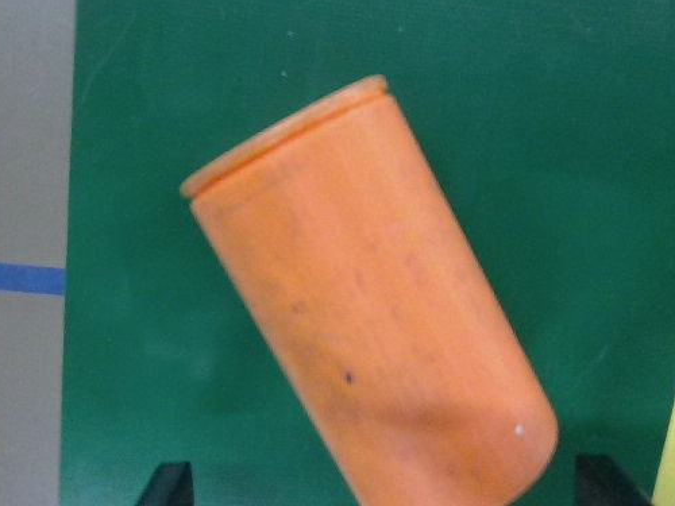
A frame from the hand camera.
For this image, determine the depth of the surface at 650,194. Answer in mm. 144 millimeters
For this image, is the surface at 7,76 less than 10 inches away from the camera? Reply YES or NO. YES
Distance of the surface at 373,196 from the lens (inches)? 4.8 inches
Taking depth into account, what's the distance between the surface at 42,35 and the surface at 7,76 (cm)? 1.8 centimeters
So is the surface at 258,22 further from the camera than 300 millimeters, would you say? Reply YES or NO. NO
